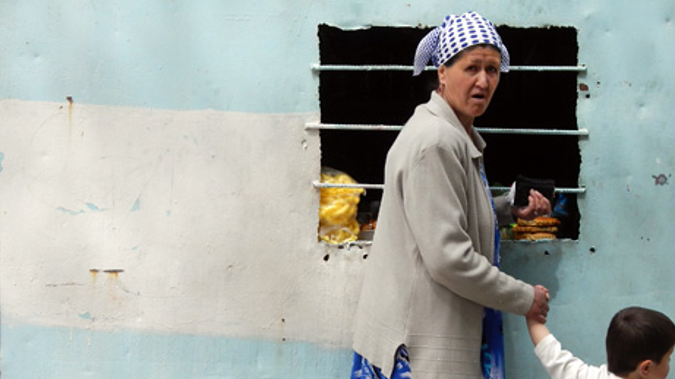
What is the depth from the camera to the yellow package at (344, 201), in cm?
316.8
